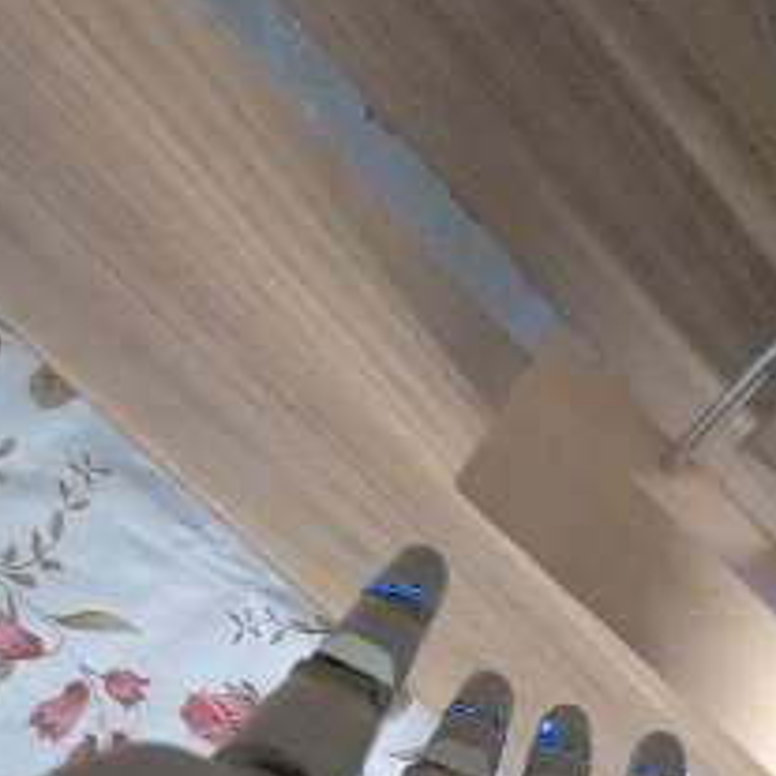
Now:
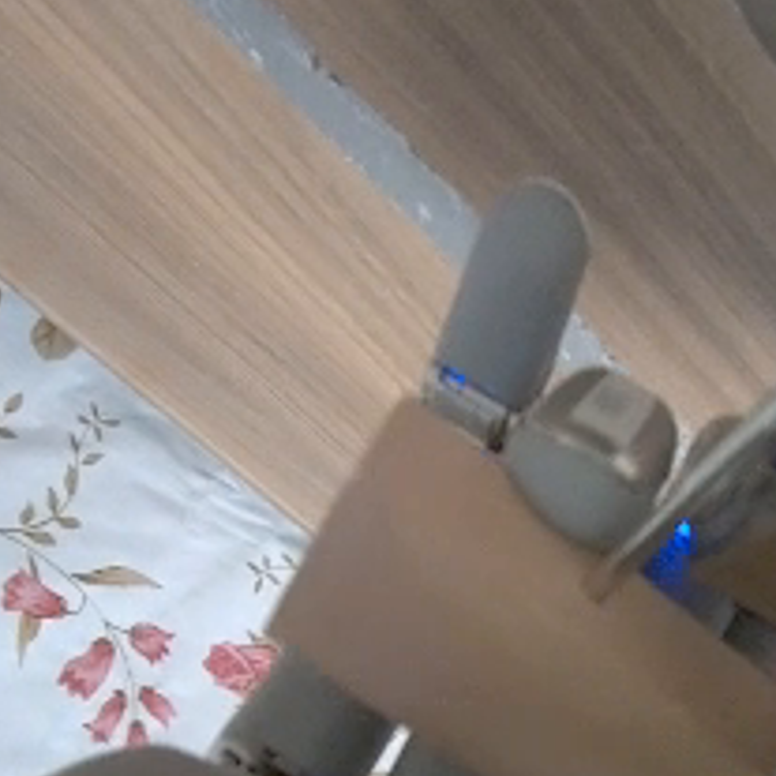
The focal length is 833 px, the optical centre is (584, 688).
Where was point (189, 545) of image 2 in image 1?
[171, 593]
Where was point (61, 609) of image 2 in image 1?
[37, 650]
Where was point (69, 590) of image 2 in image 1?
[46, 632]
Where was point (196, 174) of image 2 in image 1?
[231, 219]
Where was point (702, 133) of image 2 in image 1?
[729, 178]
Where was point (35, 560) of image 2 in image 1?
[14, 601]
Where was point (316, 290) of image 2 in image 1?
[338, 332]
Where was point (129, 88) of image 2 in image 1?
[176, 137]
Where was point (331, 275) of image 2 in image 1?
[355, 317]
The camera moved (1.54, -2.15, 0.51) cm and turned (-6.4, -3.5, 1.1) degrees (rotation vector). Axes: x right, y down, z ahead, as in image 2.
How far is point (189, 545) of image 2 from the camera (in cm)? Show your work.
In image 1: (171, 593)
Lens distortion: small, but non-square pixels can throw off triangulation
Estimated depth ~ 42.0 cm
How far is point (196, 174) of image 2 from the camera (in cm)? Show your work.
In image 1: (231, 219)
Lens distortion: small, but non-square pixels can throw off triangulation
Estimated depth ~ 23.4 cm
